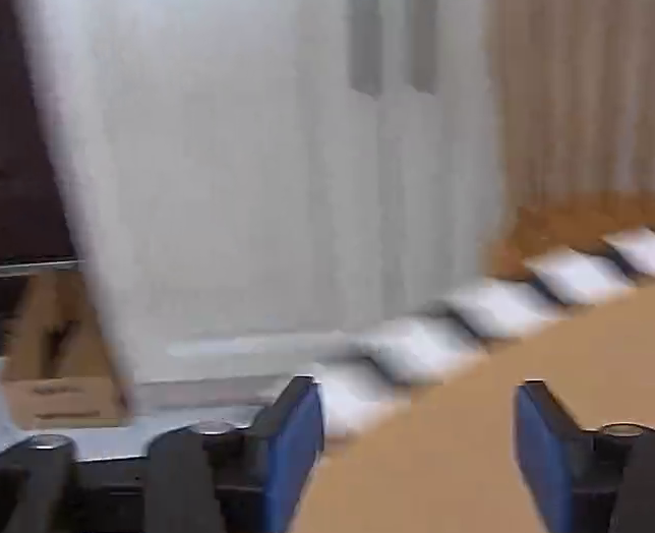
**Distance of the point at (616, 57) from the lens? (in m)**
about 0.88 metres

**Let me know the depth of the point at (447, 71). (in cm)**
about 96 centimetres

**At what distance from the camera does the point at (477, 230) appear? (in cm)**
about 110 centimetres

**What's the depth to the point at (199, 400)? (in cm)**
about 127 centimetres

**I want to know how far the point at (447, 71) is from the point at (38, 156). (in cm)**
about 95 centimetres

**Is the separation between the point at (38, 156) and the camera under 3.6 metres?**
yes

